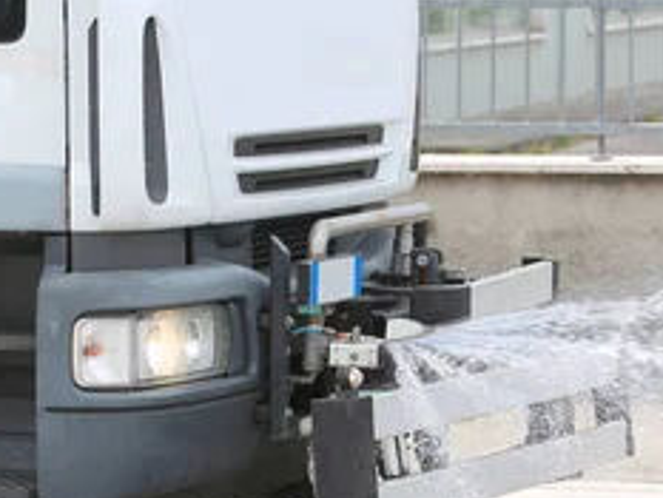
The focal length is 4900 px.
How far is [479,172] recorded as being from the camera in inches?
797

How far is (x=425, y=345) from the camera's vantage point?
12870 mm

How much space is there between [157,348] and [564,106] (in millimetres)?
9865

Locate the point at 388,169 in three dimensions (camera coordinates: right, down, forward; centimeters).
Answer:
(15, -22, 1332)

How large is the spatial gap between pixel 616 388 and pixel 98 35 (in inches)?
98.8

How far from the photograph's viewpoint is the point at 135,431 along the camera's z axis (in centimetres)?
1159

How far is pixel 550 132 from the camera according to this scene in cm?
2113

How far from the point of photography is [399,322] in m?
12.7

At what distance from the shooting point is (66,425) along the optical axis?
37.7 feet

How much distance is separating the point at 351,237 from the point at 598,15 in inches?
348

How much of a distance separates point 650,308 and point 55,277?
862 centimetres

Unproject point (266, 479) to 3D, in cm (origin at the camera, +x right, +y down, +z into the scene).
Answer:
(-17, 59, 1248)

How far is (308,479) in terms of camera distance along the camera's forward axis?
42.0 ft

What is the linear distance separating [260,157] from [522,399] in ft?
3.51

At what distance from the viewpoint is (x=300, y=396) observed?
40.0 ft

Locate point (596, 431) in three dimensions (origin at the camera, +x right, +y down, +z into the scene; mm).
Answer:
(714, 491, 13230)

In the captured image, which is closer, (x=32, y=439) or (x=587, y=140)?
(x=32, y=439)

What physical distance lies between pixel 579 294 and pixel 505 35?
2.76m

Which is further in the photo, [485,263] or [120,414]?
[485,263]

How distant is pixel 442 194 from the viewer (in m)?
20.3
